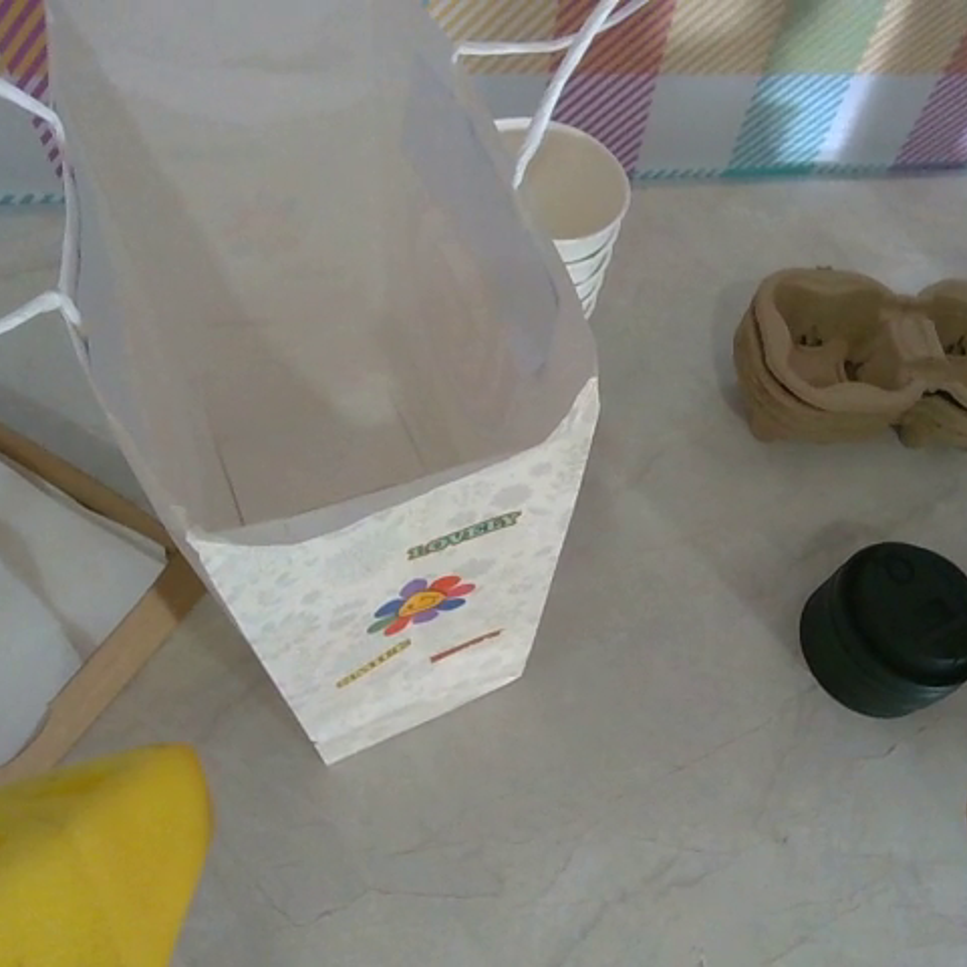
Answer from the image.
Input: With pixel x increasing to the right, is the round black lid @ (917, 613)'s x-coordinate minus the image centre's x negative or positive?
A) positive B) negative
Output: A)
Input: Would the left-right distance between the paper cup @ (577, 182) and the round black lid @ (917, 613) start shrinking if the paper cup @ (577, 182) rolled toward the right of the picture?
A) yes B) no
Output: A)
